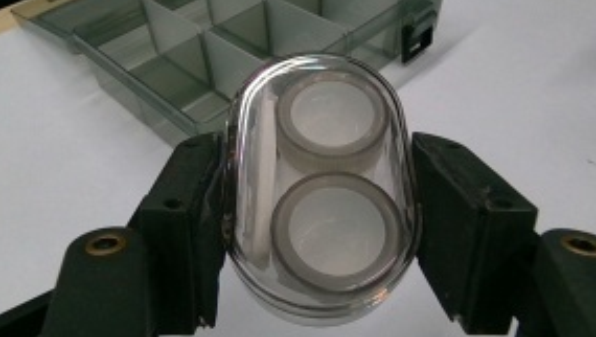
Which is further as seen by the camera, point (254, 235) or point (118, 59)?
point (118, 59)

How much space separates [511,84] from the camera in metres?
0.268

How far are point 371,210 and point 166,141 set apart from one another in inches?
7.18

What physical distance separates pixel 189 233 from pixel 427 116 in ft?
0.672

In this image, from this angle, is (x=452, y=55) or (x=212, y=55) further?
(x=452, y=55)

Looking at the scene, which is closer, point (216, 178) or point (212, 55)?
point (216, 178)

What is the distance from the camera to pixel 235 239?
87 mm

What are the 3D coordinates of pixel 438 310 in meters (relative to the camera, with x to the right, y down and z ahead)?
(0.054, 0.055, 0.175)

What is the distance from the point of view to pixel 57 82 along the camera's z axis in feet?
0.971

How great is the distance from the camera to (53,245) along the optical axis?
0.204m

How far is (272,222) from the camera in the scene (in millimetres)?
84

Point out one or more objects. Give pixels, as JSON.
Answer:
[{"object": "clear capsule", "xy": [323, 193]}]

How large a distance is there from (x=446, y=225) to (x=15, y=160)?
0.804 ft

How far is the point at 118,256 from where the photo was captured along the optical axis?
0.218 feet

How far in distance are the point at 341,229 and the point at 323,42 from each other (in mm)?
185

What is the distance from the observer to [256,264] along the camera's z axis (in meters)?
0.082

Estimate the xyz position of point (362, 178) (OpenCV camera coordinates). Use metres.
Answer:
(0.013, 0.002, 0.090)

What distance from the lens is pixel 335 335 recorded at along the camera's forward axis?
0.170m
